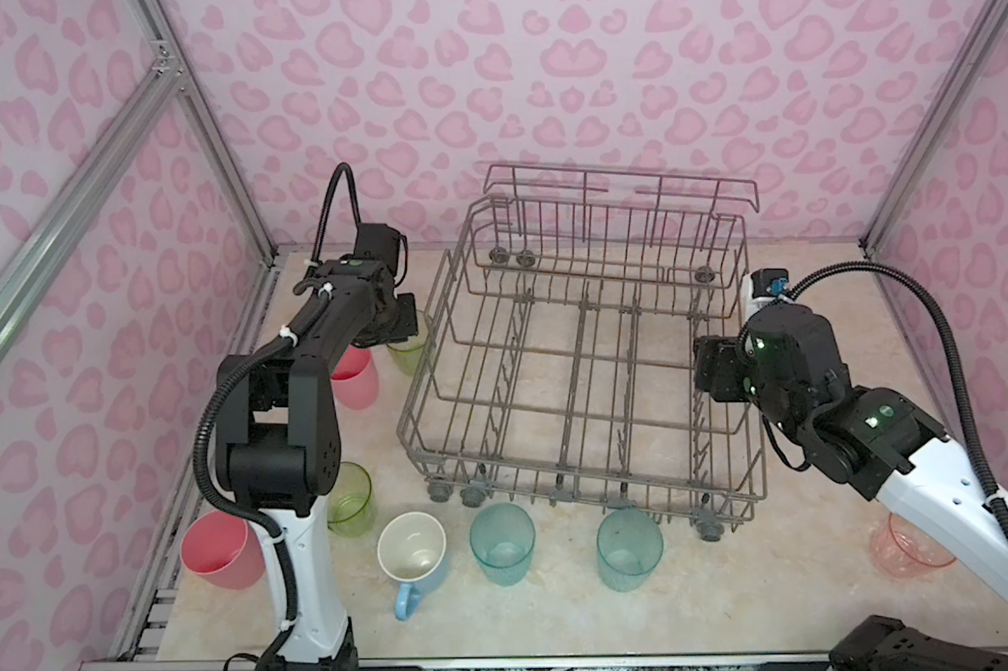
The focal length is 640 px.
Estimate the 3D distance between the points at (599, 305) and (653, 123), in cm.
32.1
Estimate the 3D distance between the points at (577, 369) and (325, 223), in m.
0.438
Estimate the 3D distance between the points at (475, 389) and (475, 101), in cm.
46.6
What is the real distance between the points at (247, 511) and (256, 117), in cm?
71.9
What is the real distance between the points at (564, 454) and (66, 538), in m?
0.624
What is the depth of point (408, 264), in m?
0.862
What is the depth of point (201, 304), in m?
1.063
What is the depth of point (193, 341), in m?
1.036
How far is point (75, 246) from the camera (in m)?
0.722
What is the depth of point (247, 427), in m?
0.548
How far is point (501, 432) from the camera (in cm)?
93.6
